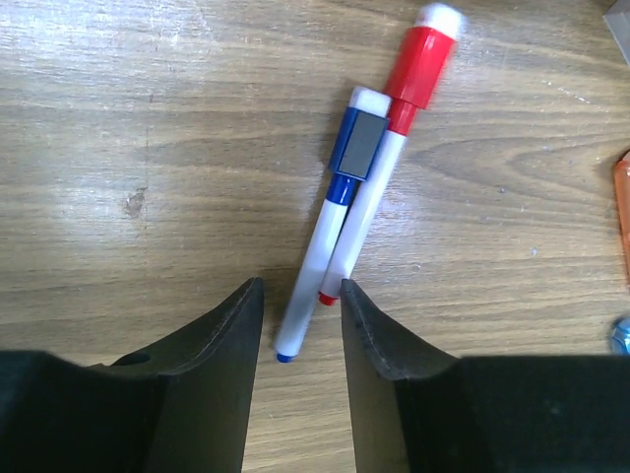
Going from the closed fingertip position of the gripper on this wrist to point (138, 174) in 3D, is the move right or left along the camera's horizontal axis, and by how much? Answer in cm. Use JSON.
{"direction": "left", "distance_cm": 5.4}

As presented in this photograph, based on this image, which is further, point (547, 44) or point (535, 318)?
point (535, 318)

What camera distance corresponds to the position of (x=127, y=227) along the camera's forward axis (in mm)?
136

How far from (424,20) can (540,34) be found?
5.3 centimetres

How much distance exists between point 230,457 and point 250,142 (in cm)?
9.6

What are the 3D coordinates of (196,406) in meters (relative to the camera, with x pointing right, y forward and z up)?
(-0.022, 0.068, -0.029)

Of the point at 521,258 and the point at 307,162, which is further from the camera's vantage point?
the point at 521,258

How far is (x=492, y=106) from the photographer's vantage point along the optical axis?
0.149 meters

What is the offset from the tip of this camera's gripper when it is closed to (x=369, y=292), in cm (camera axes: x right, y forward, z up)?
(2.9, 1.8, -0.3)

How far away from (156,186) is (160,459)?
0.095 meters

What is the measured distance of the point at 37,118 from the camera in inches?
4.65

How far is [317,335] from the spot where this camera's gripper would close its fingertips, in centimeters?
3.1

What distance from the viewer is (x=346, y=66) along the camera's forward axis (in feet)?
0.434

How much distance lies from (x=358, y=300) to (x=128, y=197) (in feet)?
0.281

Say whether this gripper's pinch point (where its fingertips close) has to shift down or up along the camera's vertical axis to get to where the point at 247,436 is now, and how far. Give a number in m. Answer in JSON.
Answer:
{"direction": "down", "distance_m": 0.074}

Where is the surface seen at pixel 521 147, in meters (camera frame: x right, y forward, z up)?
(0.084, 0.158, 0.039)

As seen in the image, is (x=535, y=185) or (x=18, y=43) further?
(x=535, y=185)

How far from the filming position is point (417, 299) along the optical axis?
0.174 m

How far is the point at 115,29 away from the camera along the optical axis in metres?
0.114

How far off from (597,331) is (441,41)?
0.182 m

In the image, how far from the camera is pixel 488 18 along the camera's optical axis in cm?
13.7

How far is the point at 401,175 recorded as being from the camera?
151 millimetres

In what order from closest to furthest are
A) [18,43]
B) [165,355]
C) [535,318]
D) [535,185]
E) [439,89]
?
[165,355] < [18,43] < [439,89] < [535,185] < [535,318]

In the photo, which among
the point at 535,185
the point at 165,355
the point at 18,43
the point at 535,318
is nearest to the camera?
the point at 165,355

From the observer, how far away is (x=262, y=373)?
17.1 cm

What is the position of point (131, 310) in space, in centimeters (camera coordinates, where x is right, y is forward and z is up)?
(-7.1, 14.7, -2.7)

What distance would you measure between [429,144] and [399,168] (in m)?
0.015
